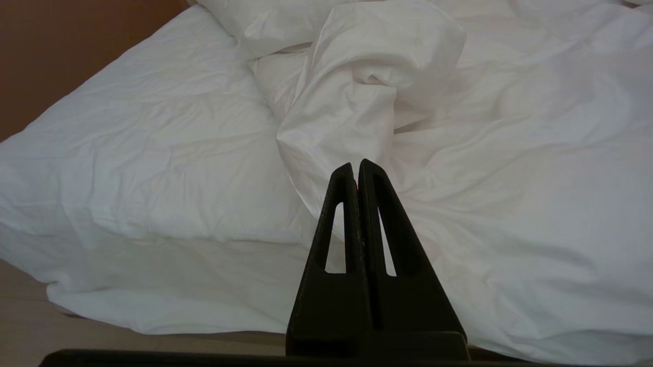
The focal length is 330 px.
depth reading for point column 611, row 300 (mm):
308
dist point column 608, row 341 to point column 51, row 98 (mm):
1998
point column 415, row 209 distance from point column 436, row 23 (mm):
233
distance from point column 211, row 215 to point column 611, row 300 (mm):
463
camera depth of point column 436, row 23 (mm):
411
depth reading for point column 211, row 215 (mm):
470
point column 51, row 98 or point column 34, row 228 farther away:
point column 51, row 98
